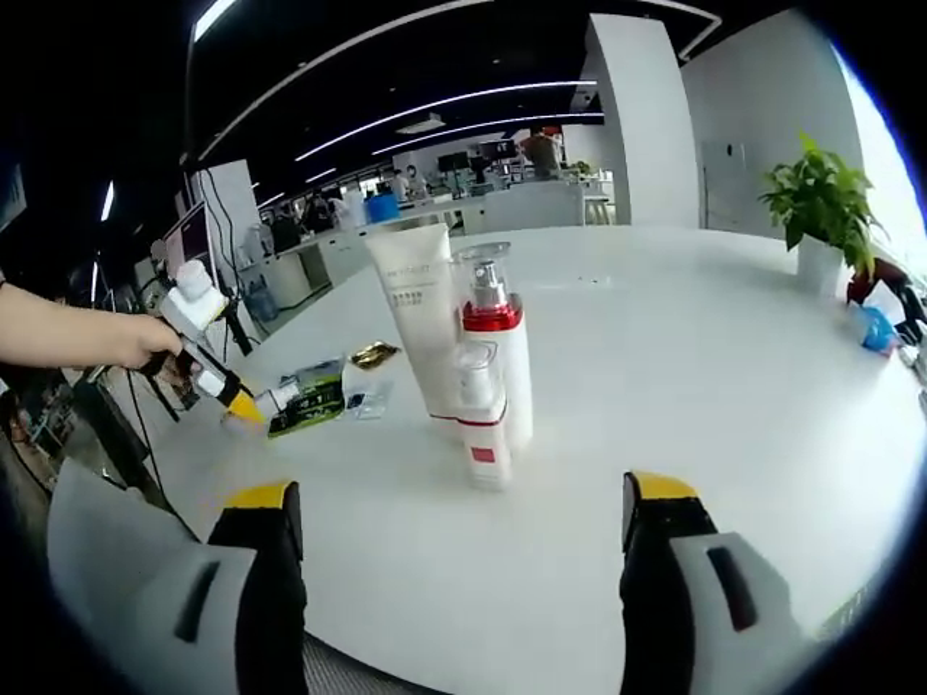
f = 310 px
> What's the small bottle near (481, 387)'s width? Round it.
0.03 m
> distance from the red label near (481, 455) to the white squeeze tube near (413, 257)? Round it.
0.14 m
